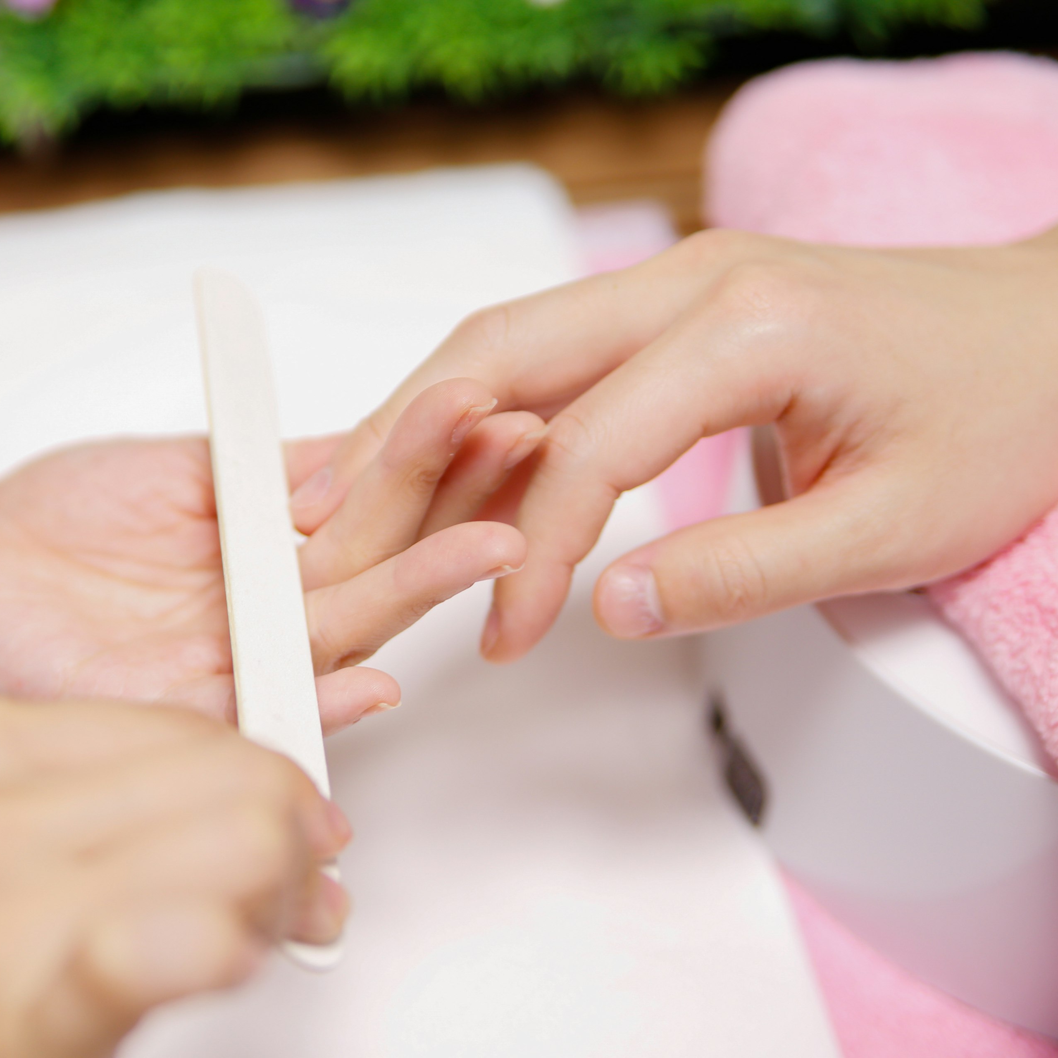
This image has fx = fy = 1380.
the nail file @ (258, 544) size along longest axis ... 15.6cm.
